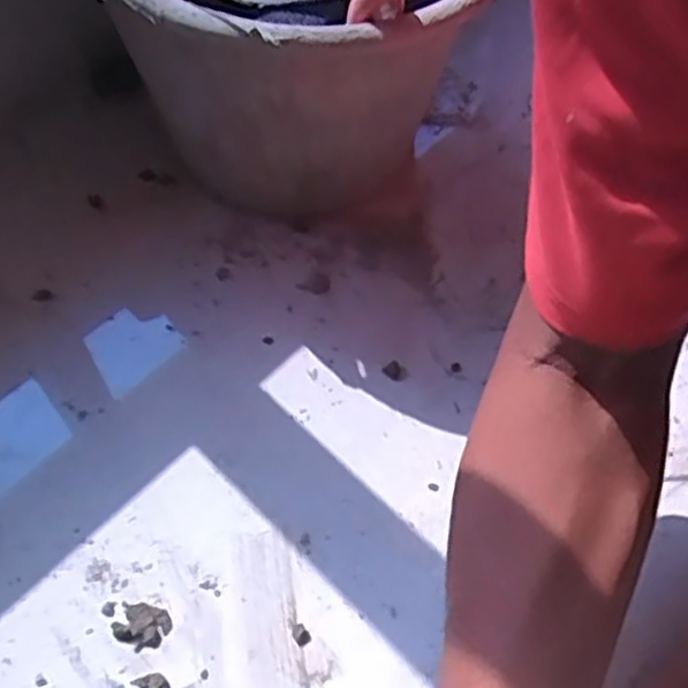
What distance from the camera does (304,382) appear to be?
51.5 centimetres

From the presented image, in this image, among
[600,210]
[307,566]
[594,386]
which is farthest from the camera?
[307,566]

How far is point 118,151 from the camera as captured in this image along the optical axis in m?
0.581

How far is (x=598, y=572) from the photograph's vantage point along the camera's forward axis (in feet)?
1.104

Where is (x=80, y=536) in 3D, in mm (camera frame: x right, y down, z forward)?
(-152, 110, 463)

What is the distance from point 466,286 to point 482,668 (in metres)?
0.278

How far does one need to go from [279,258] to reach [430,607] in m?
0.256

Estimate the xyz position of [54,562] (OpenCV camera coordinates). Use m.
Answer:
(-0.163, 0.123, 0.456)

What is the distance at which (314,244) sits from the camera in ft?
1.871

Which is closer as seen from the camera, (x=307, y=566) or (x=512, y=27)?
(x=307, y=566)

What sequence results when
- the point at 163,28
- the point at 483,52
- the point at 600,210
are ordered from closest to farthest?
the point at 600,210, the point at 163,28, the point at 483,52

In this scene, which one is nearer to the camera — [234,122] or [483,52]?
[234,122]

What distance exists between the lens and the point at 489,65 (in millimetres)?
641

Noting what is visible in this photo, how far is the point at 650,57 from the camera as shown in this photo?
0.766ft

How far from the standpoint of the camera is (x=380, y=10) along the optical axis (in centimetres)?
41.1

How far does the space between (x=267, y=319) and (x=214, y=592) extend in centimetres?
17.8

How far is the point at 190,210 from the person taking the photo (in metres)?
0.577

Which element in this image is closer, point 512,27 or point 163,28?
point 163,28

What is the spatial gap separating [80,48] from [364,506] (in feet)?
1.198

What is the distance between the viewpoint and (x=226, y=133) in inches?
18.85

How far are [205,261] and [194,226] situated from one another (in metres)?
0.030

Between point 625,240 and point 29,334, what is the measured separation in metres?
0.404

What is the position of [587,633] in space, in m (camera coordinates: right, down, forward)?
(0.100, 0.118, 0.330)
